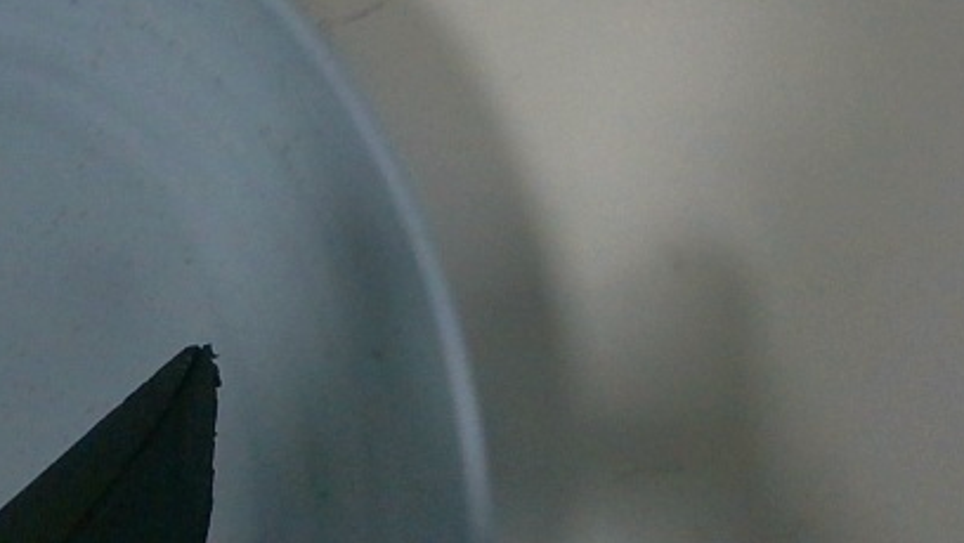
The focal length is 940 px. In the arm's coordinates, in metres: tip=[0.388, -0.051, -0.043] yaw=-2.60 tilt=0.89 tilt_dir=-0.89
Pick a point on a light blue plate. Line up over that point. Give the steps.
Light blue plate: pixel (46, 152)
Where the gripper would land: (580, 385)
Offset right in the picture ≈ -0.084 m
Offset up in the picture ≈ 0.035 m
Picture right, in the arm's axes = (cos(yaw), sin(yaw)) = (cos(-2.60), sin(-2.60)) = (-0.857, -0.516)
Picture up, in the arm's axes = (-sin(yaw), cos(yaw)) = (0.516, -0.857)
Move = offset right × picture right + offset up × picture up = -0.084 × (-0.857, -0.516) + 0.035 × (0.516, -0.857) = (0.090, 0.013) m
Target = tip + move = (0.388, -0.051) + (0.090, 0.013) = (0.478, -0.038) m
Length of the move = √(0.090² + 0.013²) = 0.091 m
Lined up already (within 0.02 m)? 0.091 ≥ 0.02, so no
